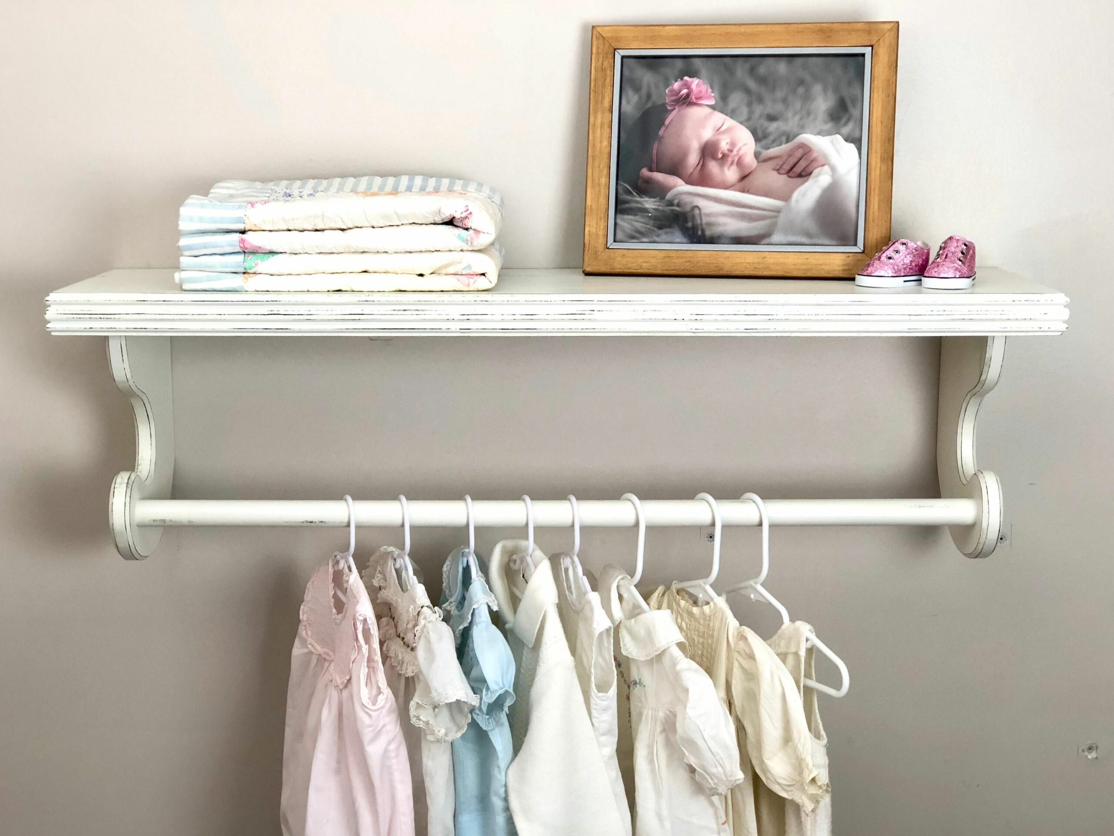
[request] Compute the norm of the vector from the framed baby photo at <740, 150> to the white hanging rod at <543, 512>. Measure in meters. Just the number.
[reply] 0.4
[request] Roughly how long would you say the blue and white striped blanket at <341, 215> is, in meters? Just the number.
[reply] 0.3
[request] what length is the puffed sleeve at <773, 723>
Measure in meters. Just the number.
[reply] 0.2
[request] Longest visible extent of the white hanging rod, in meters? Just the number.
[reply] 0.8
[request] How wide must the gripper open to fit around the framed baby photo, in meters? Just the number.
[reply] 0.3
